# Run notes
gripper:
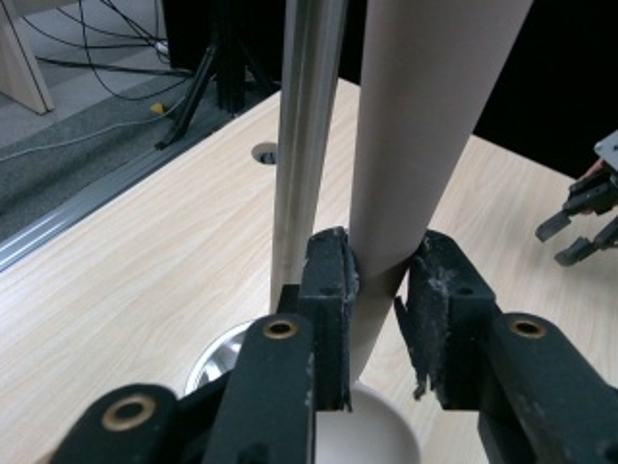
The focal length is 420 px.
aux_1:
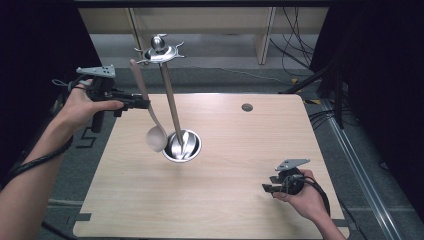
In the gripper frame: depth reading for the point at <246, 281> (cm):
41.9
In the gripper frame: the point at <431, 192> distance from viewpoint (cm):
7.7
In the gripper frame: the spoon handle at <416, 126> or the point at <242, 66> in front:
spoon handle at <416, 126>
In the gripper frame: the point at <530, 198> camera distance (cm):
54.2
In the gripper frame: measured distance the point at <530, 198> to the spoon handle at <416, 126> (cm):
55.6
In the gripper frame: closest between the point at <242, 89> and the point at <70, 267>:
point at <70, 267>
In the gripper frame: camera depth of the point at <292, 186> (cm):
15.5
